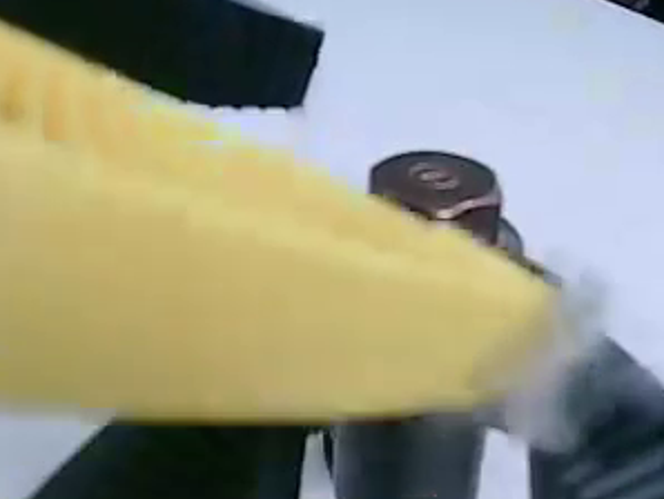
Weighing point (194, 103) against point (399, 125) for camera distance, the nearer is point (194, 103).
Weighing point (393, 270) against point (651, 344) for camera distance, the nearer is point (393, 270).
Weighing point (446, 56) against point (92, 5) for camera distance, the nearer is point (92, 5).
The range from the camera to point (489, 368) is 8.9 centimeters.
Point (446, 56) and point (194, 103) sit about 28.4 centimeters from each other.
